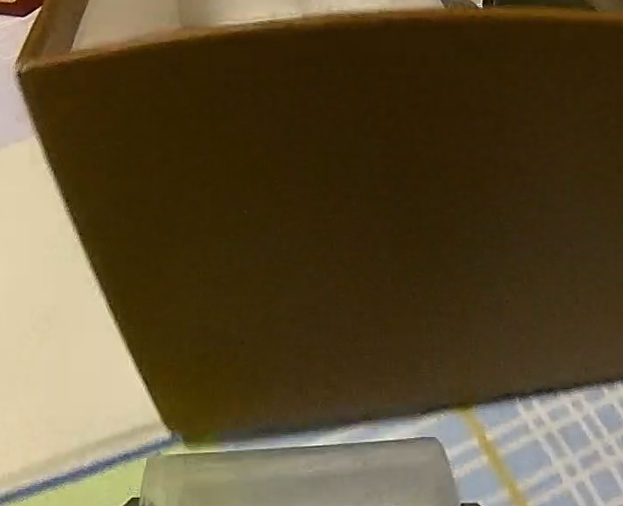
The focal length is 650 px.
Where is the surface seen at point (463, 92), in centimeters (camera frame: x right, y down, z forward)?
(2.4, -2.6, 10.1)

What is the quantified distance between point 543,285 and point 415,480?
0.171 ft

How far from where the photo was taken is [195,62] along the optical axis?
9.2cm

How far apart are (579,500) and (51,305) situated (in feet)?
0.590

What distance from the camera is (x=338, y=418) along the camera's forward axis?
0.175 m

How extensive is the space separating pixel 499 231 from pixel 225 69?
0.063 meters

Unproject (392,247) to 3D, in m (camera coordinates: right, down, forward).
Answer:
(0.016, -0.001, 0.126)

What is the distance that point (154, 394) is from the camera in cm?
15.6

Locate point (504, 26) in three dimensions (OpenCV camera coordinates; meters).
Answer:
(0.029, -0.035, 0.092)

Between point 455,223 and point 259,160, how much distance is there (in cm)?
4.1

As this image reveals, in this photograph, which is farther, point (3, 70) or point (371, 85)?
point (3, 70)

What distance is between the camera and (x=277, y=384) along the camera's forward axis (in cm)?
15.8

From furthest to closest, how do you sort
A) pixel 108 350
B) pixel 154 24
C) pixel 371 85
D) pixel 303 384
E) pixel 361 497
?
pixel 154 24
pixel 108 350
pixel 303 384
pixel 361 497
pixel 371 85

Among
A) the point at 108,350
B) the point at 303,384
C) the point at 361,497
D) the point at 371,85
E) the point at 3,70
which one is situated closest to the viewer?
the point at 371,85

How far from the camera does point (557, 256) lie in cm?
13.4

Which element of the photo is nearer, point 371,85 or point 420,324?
point 371,85

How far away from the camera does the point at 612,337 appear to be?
0.162m

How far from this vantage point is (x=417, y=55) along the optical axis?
95mm

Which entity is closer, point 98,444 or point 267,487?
point 267,487

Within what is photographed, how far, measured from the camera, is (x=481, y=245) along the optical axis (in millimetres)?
129

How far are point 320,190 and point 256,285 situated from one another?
2.7 cm

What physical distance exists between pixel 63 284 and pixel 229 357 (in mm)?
101

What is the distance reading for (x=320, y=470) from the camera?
13.3 centimetres
